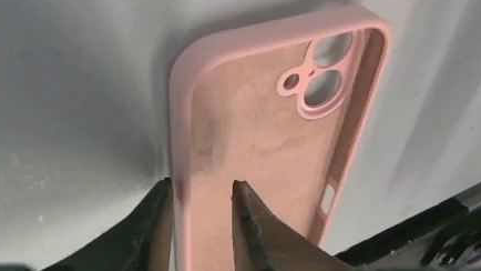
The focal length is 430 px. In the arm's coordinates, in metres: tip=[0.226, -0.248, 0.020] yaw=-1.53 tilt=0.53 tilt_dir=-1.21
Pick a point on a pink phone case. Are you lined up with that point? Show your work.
Pink phone case: at (247, 123)
Spot straight below the gripper: (193, 180)
Error right in the picture ≈ 0.024 m
Error up in the picture ≈ 0.014 m
Picture right, in the arm's axes = (cos(yaw), sin(yaw)) = (cos(-1.53), sin(-1.53)) = (0.041, -0.999)
Picture up, in the arm's axes = (-sin(yaw), cos(yaw)) = (0.999, 0.041)
Move = error right × picture right + error up × picture up = 0.024 × (0.041, -0.999) + 0.014 × (0.999, 0.041) = (0.015, -0.023) m
Target = tip + move = (0.226, -0.248) + (0.015, -0.023) = (0.241, -0.271) m
Length of the move = √(0.015² + (-0.023)²) = 0.027 m
Lined up (within 0.02 m)? 0.027 ≥ 0.02, so no
